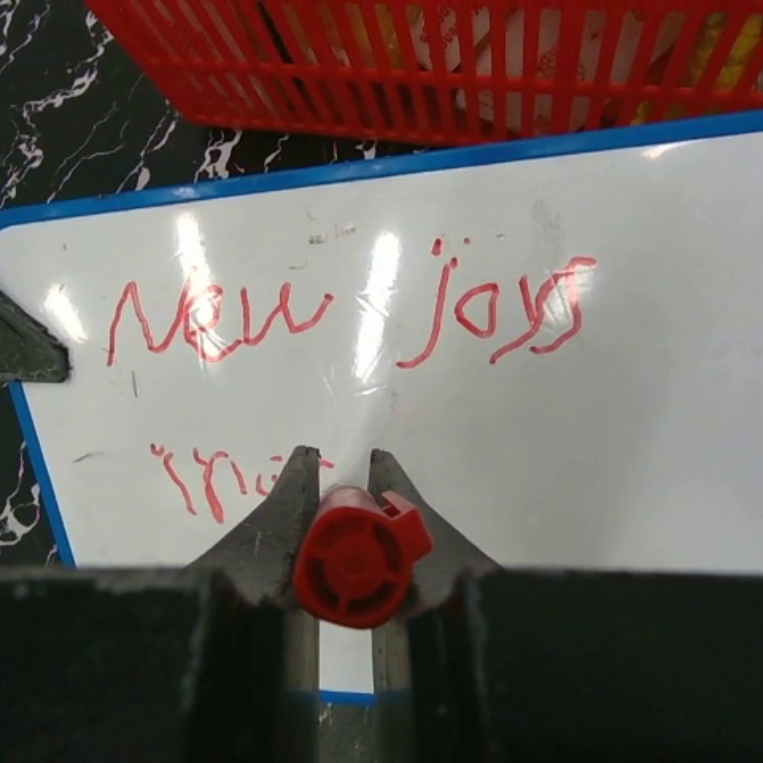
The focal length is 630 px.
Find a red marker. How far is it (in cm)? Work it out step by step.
Pixel: (360, 549)
Edge pixels: (306, 534), (410, 578)
Size in the image = sqrt((410 - 306)^2 + (578 - 534)^2) = 113 px
Actual size ≈ 1.4 cm
Distance = focal length * actual size / size in the image = 630 * 1.4 / 113 = 7.8 cm
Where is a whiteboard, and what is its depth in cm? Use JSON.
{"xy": [593, 329], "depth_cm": 19.3}
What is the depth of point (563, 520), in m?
0.214
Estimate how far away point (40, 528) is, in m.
0.346
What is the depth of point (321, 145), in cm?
40.0
